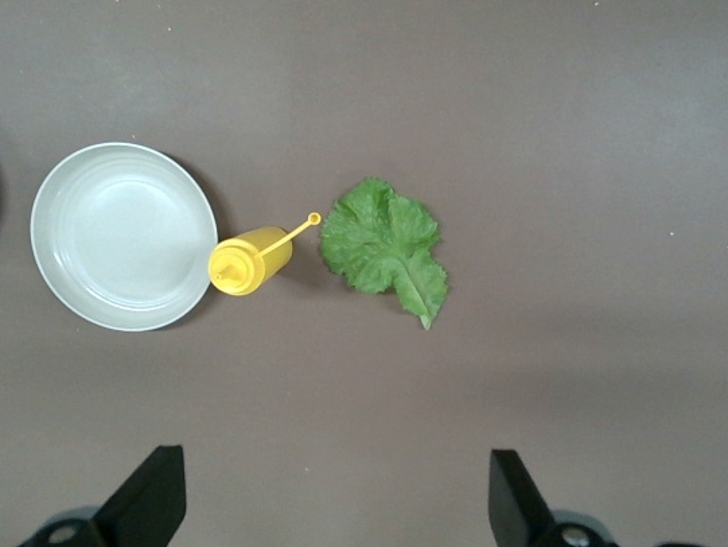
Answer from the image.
Pixel (271, 340) is at a depth of 58.6 centimetres.
Measured point to point, pixel (411, 469) and pixel (483, 493) are 9.2 centimetres apart.
Checking pixel (159, 388) against pixel (164, 477), the one with less depth is pixel (164, 477).
